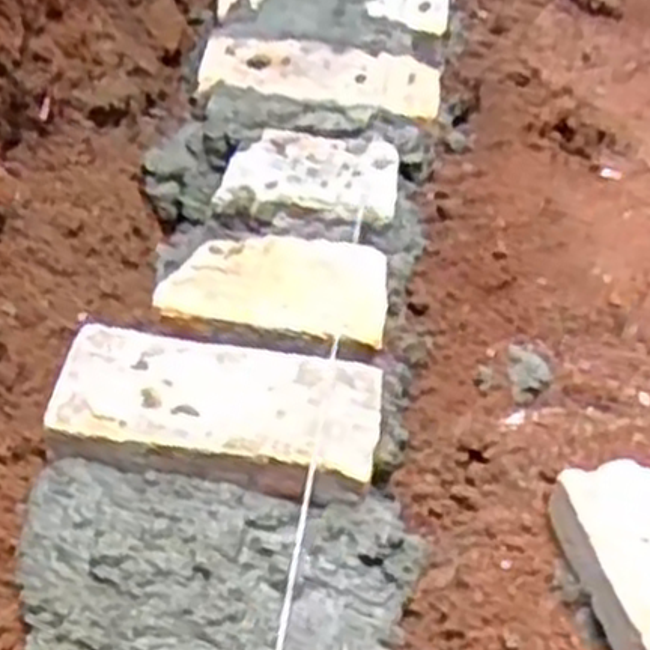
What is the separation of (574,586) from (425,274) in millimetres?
328

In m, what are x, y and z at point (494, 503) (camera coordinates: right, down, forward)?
(0.120, 0.127, 0.807)

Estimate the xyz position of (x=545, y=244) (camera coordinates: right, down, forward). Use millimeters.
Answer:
(187, -67, 986)

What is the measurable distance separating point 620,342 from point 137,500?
1.438 ft

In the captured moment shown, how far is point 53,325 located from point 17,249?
61 mm

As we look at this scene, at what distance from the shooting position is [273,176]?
977 millimetres

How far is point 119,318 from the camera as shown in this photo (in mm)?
898

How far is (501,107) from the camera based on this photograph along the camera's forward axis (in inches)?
44.73

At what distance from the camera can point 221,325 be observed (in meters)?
0.85

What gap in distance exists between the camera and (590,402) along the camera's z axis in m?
0.91

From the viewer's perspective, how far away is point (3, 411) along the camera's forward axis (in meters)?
0.78

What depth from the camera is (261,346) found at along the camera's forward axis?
839 mm

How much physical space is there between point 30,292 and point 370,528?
302mm

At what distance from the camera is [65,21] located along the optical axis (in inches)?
36.08

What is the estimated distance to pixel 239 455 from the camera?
75.4 cm

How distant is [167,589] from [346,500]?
139mm

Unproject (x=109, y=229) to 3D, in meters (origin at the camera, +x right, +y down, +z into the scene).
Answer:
(-0.171, -0.074, 0.922)

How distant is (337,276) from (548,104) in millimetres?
356
